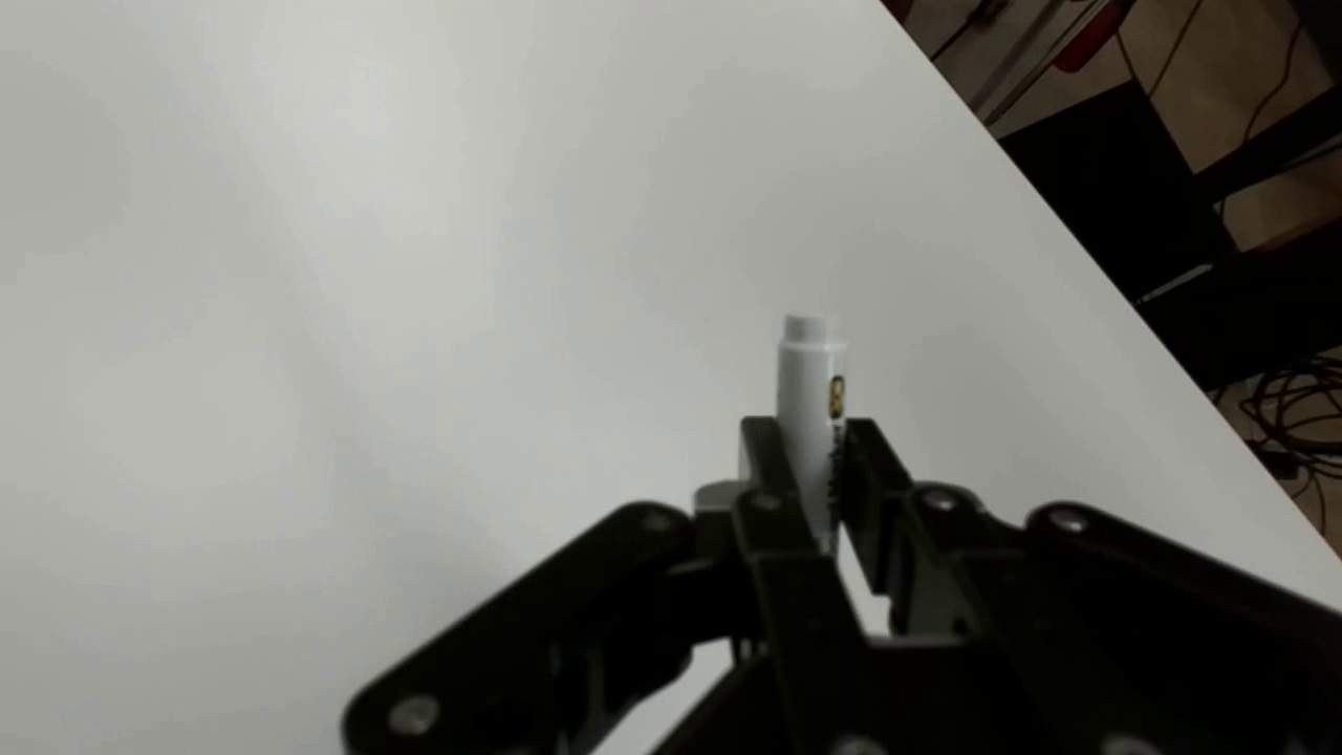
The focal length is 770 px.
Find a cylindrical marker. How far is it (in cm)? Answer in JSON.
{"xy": [813, 349], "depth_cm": 16.0}
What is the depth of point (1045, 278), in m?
0.47
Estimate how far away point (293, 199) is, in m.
0.34
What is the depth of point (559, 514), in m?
0.33
